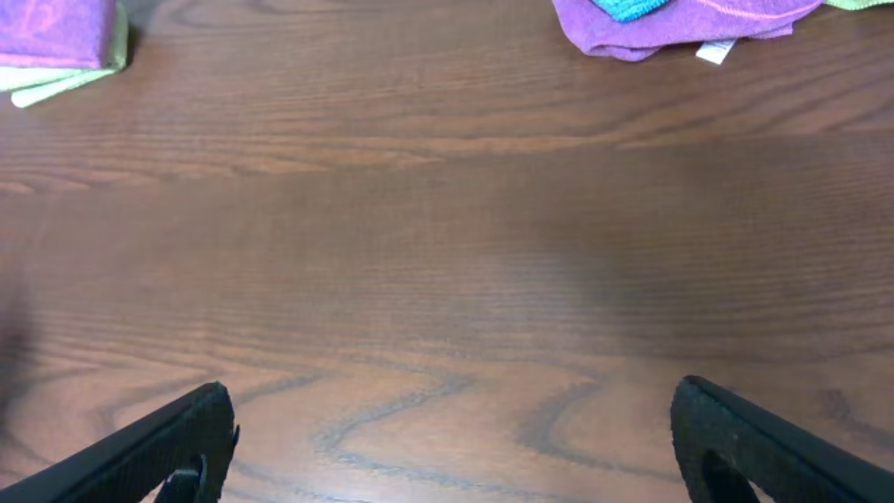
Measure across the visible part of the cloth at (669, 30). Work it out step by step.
Physical span ≈ 17.6 cm
Edges: (565, 30), (792, 30)
Span in pixels = 792 − 565 = 227 px
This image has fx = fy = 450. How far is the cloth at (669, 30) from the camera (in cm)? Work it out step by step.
Distance = focal length × physical span / span in pixels = 450 × 17.6 / 227 = 34.9 cm
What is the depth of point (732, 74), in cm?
35.9
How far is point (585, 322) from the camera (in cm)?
30.6
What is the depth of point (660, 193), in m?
0.33
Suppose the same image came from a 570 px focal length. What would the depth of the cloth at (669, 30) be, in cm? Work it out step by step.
Distance = focal length × physical span / span in pixels = 570 × 17.6 / 227 = 44.2 cm
